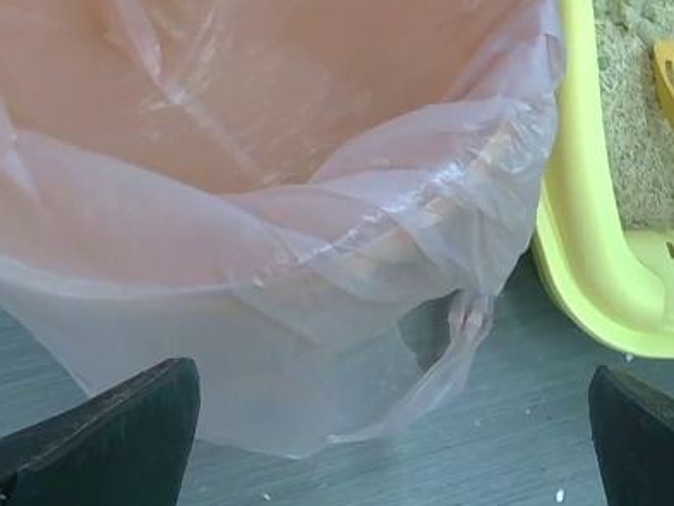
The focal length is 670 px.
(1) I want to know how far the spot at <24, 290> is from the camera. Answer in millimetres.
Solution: 197 millimetres
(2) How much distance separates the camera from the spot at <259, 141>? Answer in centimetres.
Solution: 35.8 centimetres
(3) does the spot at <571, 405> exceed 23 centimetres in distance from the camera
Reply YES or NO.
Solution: YES
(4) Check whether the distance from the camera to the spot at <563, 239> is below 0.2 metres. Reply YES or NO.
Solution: NO
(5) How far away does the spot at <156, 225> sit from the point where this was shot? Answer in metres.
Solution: 0.206 metres
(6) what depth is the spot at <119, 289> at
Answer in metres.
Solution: 0.199 metres
